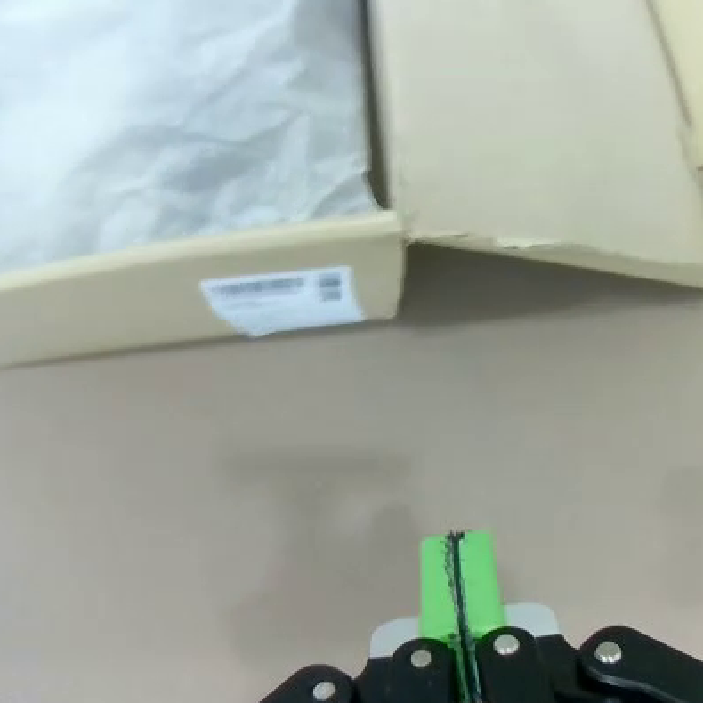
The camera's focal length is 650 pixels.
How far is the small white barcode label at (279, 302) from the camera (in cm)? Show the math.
Actual size ≈ 5.2 cm
Opposite edges: (212, 309), (354, 295)
Size in pixels = √((354 - 212)² + (309 - 295)²) = 143 px
Depth = focal length × actual size / size in pixels = 650 × 5.2 / 143 = 23.6 cm
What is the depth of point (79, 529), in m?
0.279
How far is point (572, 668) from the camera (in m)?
0.099
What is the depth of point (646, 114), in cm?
32.9
